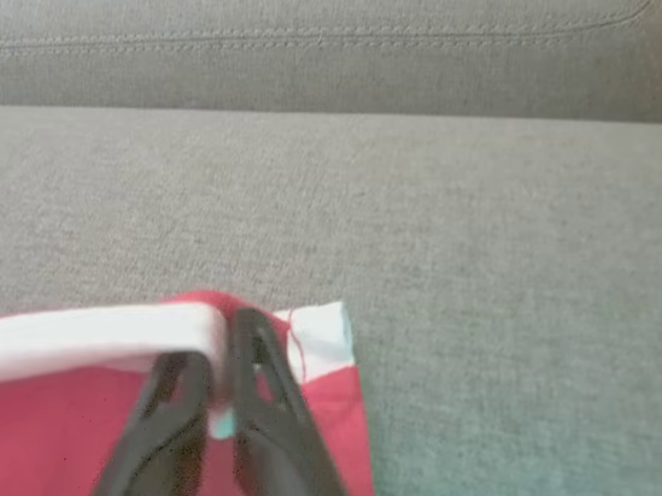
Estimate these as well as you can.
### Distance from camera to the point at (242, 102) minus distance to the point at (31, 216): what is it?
7.0 in.

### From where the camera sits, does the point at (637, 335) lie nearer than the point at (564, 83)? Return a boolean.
True

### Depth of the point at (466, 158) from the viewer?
8.3 in.

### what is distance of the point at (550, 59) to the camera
13.7 in.

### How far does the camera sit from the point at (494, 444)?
5.0 in.

